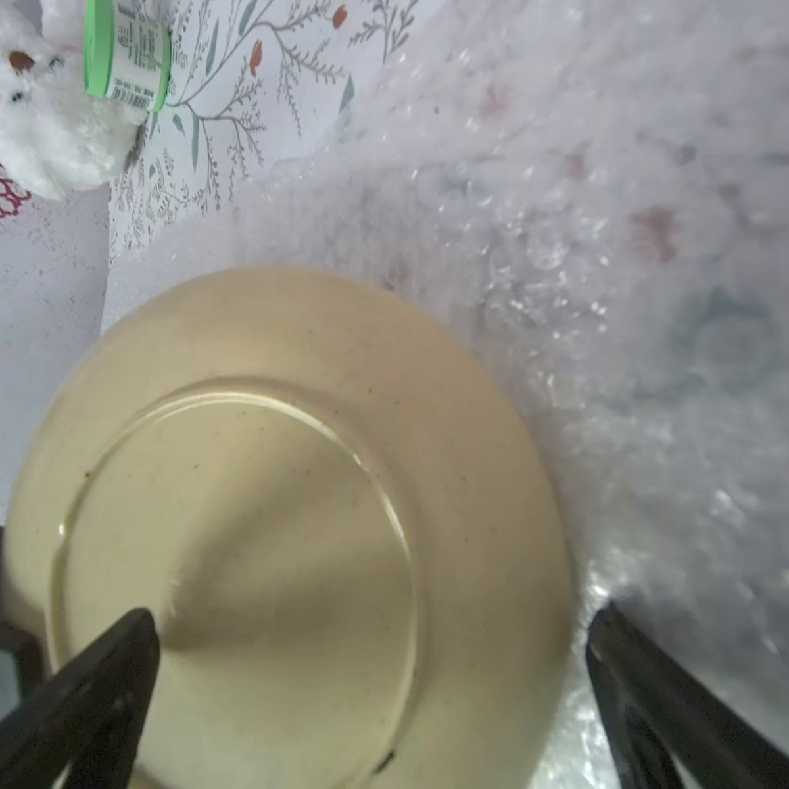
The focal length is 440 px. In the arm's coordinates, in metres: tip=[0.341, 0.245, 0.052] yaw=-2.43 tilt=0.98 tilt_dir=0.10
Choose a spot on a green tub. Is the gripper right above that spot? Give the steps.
Green tub: pixel (129, 50)
Spot straight below the gripper: (490, 591)
Error right in the image ≈ -0.301 m
Error up in the image ≈ 0.298 m
Image right, in the arm's axes = (cos(yaw), sin(yaw)) = (cos(-2.43), sin(-2.43)) = (-0.757, -0.653)
Image up, in the arm's axes = (-sin(yaw), cos(yaw)) = (0.653, -0.757)
Move = error right × image right + error up × image up = -0.301 × (-0.757, -0.653) + 0.298 × (0.653, -0.757) = (0.422, -0.029) m
Target = tip + move = (0.341, 0.245) + (0.422, -0.029) = (0.763, 0.216) m
Distance to move = √(0.422² + (-0.029)²) = 0.423 m
Lined up (within 0.02 m)? 0.423 ≥ 0.02, so no
